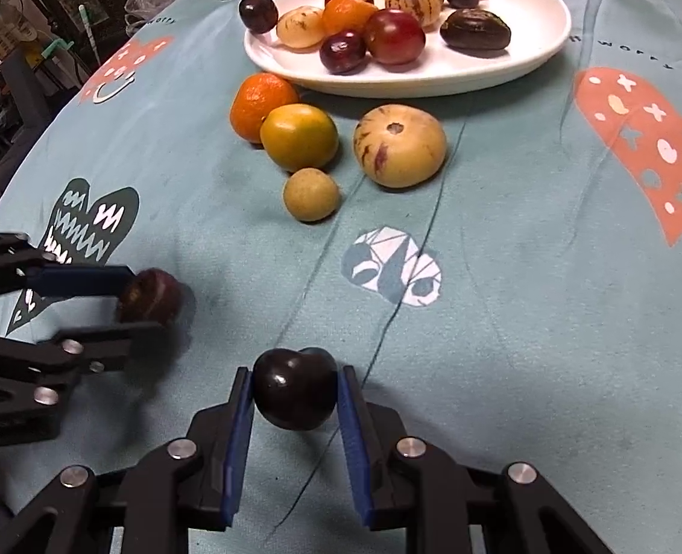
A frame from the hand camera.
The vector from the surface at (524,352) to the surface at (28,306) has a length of 0.332 m.
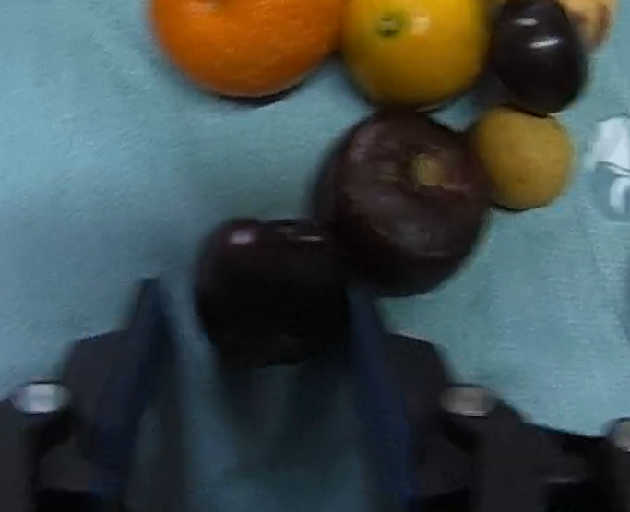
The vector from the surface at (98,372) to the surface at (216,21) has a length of 0.073 m.
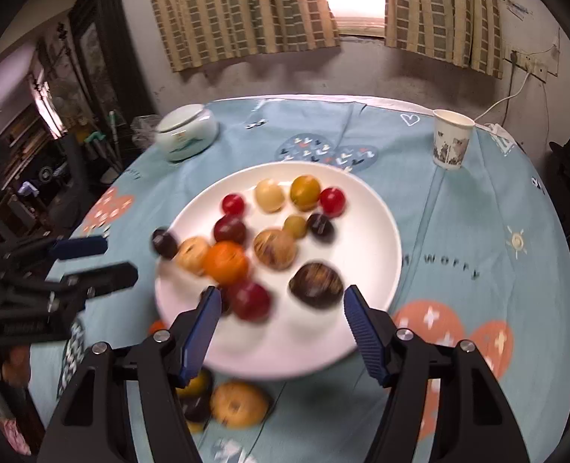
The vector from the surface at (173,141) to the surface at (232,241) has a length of 0.282 m.
